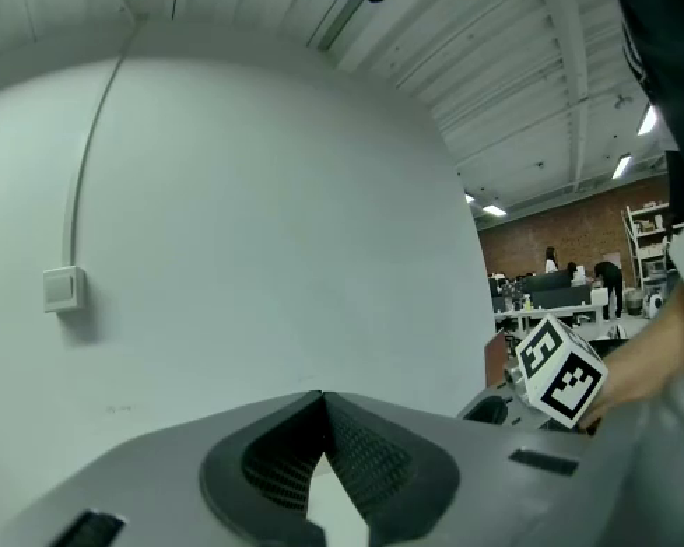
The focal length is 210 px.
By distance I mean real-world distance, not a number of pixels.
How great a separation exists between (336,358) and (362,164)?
2.484 feet

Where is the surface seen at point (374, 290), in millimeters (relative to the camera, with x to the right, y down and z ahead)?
(111, 57, 721)

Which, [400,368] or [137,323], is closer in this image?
[137,323]

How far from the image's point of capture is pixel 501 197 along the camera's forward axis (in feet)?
12.991

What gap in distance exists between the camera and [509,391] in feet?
0.658

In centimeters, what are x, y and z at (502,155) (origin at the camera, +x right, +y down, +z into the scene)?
(225.4, -165.7, 241.3)

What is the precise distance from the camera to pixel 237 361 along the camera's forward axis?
42.8 centimetres

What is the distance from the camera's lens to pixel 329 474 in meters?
0.403

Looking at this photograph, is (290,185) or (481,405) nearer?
(481,405)

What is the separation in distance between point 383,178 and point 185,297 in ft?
2.865

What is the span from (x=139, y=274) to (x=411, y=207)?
1.044 metres

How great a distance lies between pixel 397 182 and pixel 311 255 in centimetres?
62.7

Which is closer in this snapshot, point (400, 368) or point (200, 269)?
point (200, 269)

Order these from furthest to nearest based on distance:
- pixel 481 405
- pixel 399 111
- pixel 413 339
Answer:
1. pixel 399 111
2. pixel 413 339
3. pixel 481 405

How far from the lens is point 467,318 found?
3.675 feet

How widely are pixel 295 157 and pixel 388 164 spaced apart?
0.493 m

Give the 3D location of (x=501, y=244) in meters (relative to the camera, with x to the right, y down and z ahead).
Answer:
(4.225, -0.825, 4.957)

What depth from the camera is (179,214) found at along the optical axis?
0.417 metres

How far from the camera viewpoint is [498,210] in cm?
403.6

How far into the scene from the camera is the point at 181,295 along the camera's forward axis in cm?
38.9

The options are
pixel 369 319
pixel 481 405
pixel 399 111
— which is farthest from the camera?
pixel 399 111

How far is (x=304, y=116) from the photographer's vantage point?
0.718 metres

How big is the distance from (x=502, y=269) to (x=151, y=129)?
21.710ft
